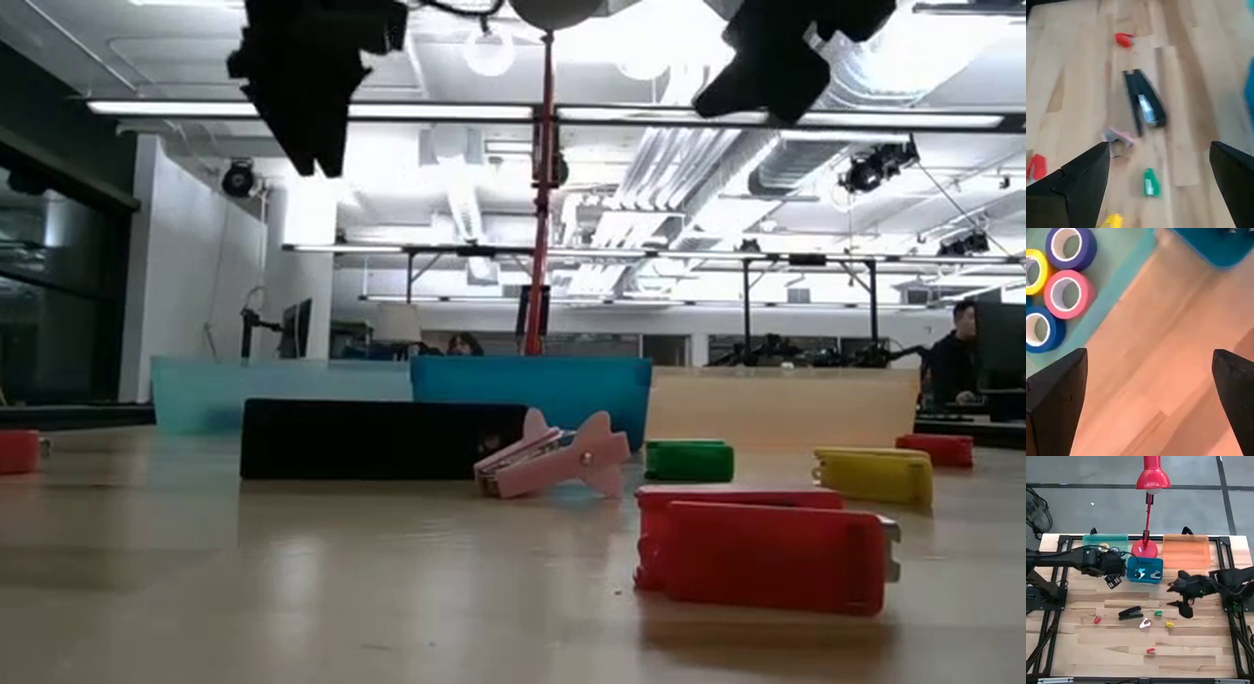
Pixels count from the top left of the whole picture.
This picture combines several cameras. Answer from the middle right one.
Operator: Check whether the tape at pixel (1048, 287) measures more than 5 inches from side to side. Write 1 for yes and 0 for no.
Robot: 0
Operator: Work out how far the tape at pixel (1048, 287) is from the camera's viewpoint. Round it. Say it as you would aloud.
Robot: thirteen inches
